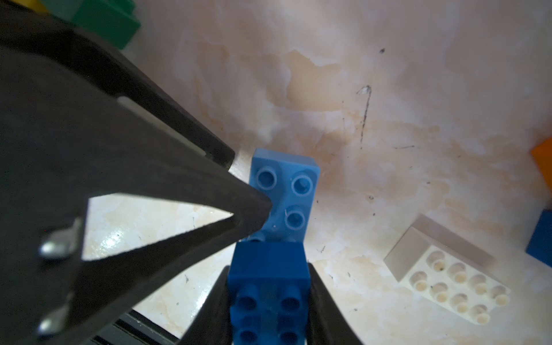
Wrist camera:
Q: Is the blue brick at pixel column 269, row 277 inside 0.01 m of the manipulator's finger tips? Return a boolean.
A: False
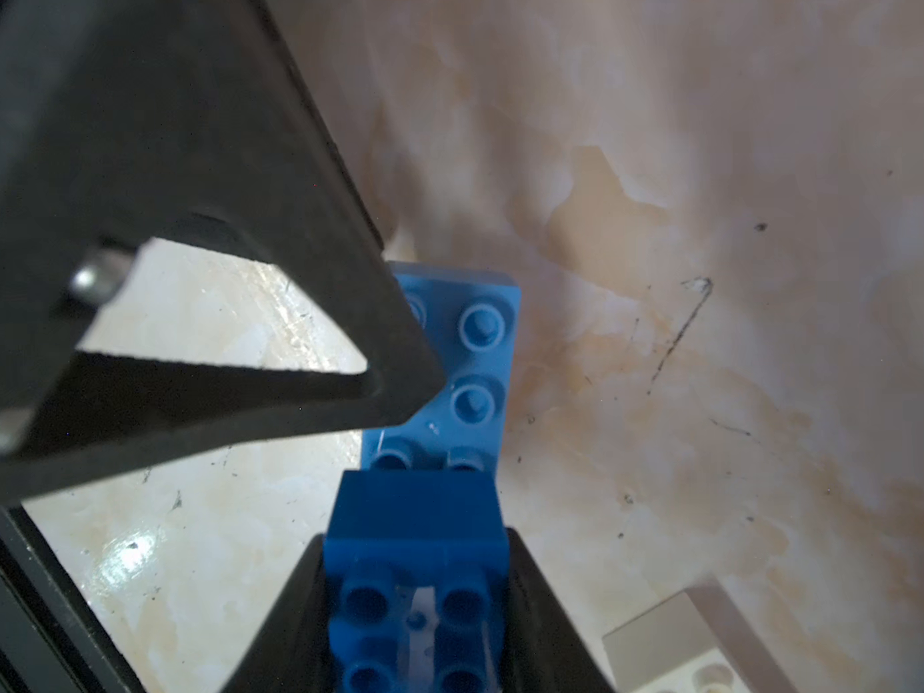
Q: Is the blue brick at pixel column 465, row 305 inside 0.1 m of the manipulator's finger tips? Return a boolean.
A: True
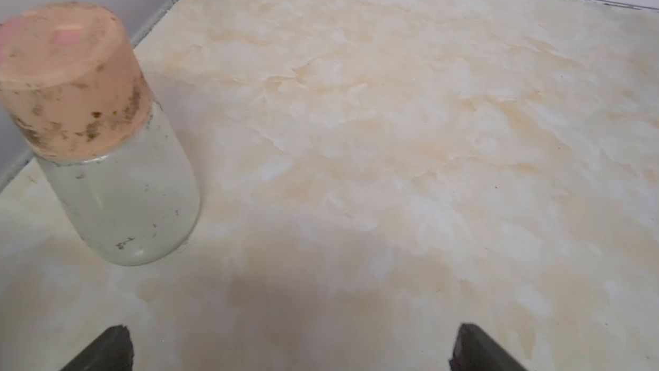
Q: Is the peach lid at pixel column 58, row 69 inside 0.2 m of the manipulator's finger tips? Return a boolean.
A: True
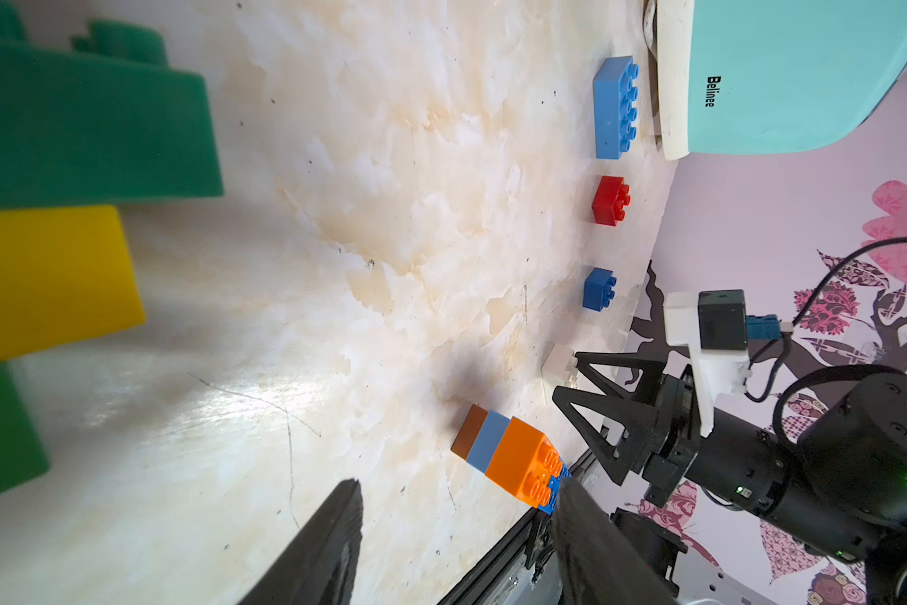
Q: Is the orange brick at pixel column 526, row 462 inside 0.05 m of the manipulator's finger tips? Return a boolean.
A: False
